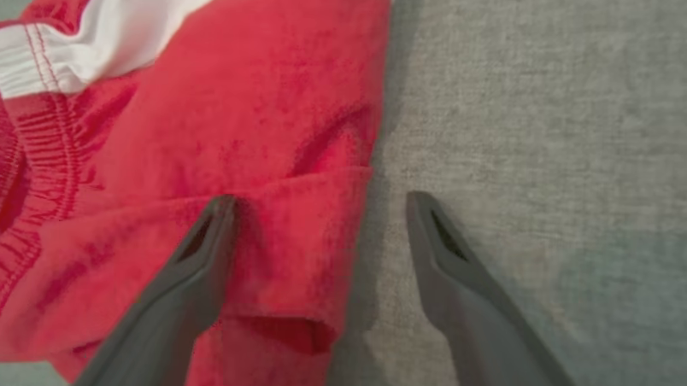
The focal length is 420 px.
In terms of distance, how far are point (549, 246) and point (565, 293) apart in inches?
0.40

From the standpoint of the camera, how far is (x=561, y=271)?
3.72 inches

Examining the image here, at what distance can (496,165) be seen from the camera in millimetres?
105

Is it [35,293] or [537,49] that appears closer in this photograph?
[537,49]

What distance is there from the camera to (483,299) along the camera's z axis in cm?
7.8

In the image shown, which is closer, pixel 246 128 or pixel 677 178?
pixel 677 178

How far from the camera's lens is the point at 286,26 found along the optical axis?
0.359 ft

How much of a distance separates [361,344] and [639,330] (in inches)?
2.52

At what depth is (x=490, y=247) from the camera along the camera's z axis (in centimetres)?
10.4

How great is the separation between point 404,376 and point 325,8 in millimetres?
98

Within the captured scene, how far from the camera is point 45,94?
0.146 m

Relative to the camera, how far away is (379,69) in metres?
0.112

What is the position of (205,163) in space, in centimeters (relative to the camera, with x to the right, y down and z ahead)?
(-3.9, -0.8, 11.5)

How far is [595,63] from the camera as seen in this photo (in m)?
0.094

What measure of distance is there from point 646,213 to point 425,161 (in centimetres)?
4.7

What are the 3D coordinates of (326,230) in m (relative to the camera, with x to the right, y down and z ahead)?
(-0.004, 0.009, 0.105)

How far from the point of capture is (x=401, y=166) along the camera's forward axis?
115 mm

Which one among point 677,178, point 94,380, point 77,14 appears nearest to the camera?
point 94,380

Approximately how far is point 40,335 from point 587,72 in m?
0.177

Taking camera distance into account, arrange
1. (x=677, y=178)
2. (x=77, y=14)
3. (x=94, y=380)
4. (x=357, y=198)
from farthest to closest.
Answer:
1. (x=77, y=14)
2. (x=357, y=198)
3. (x=677, y=178)
4. (x=94, y=380)

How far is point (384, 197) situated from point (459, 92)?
0.110 ft

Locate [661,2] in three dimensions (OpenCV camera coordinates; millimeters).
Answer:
(65, -39, 88)
